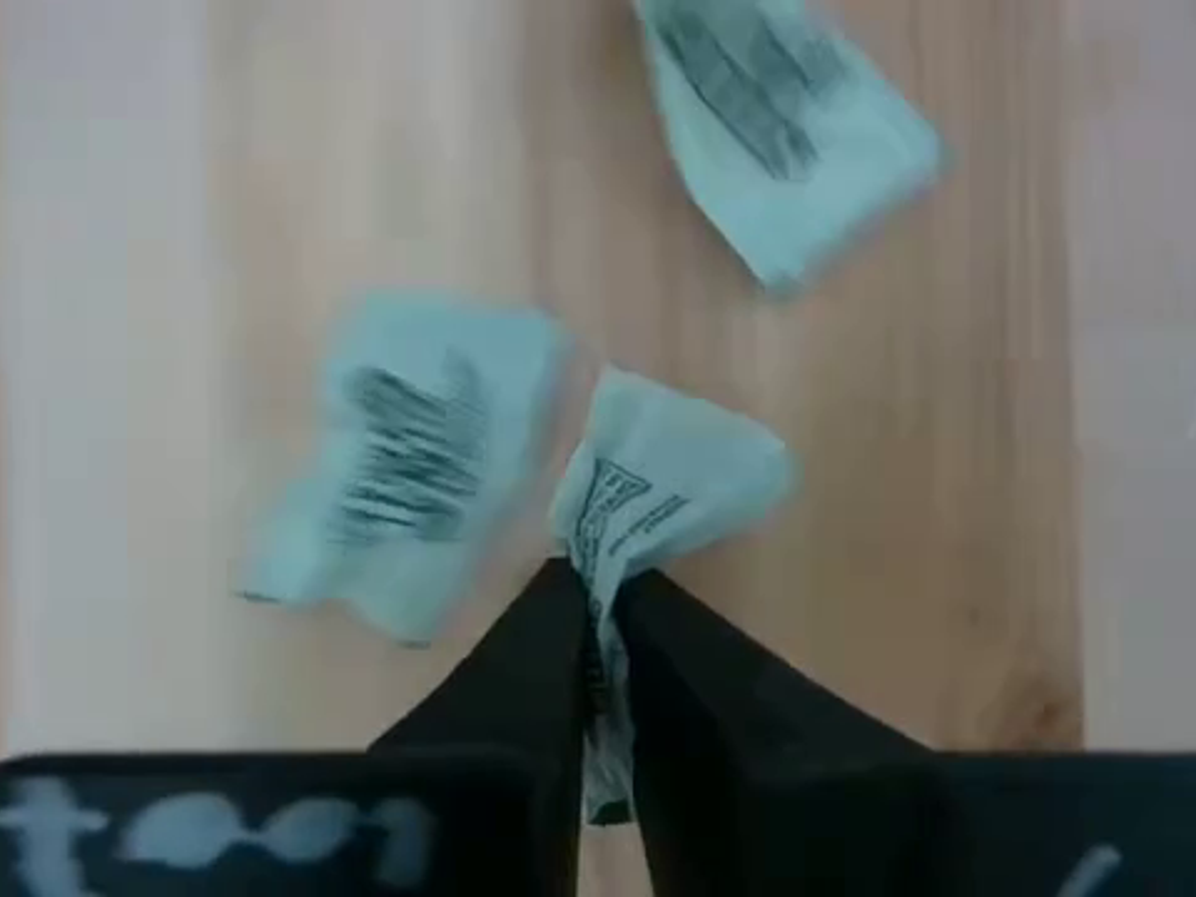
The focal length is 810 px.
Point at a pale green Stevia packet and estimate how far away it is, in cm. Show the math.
Position in the image: (439, 374)
Endpoints: (351, 606), (476, 307)
Size in pixels = sqrt((476 - 351)^2 + (606 - 307)^2) = 324 px
Physical size ≈ 5.3 cm
Depth = focal length * physical size / size in pixels = 810 * 5.3 / 324 = 13.2 cm
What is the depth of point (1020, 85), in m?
0.117
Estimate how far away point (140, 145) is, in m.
0.142
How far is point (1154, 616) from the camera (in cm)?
11.5
